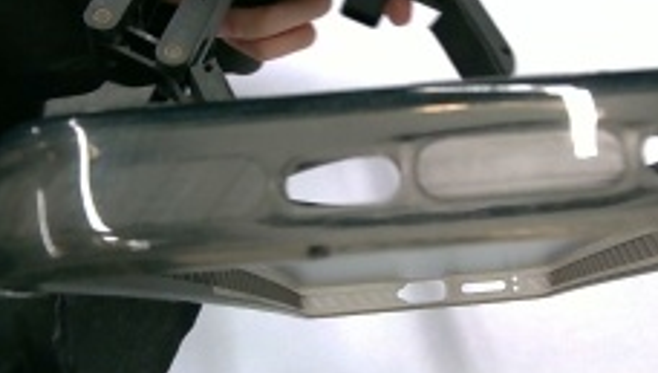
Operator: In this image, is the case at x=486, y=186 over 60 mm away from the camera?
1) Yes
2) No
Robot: 2) No
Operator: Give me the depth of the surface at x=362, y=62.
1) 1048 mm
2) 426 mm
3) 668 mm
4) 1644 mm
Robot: 2) 426 mm
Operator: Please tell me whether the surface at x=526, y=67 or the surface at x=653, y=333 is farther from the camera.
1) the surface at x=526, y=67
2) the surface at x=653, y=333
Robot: 1) the surface at x=526, y=67
